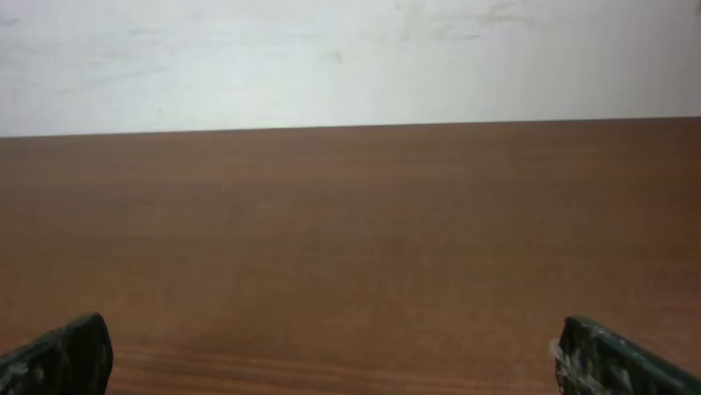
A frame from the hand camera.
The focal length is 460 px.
> Tell me the distance between the camera and point x=122, y=62.
Options: 118.4 cm | 31.3 cm | 60.9 cm | 16.1 cm
60.9 cm
> I'd like the distance from the camera to point x=30, y=210.
Options: 84.2 cm | 49.6 cm | 29.2 cm
49.6 cm
> Judging from the image, how far is point x=315, y=290 from point x=30, y=210?
Options: 77.7 cm | 7.9 cm | 16.9 cm | 36.2 cm
36.2 cm
> Is point x=666, y=338 at a shallower depth than point x=351, y=107?
Options: Yes | No
Yes
> How much distance separates the camera from point x=315, y=290?
Options: 76.9 cm | 36.0 cm | 7.9 cm | 16.9 cm
36.0 cm
> How much distance separates the camera from point x=675, y=326?
Options: 30.8 cm | 15.1 cm | 127.9 cm | 62.7 cm
30.8 cm
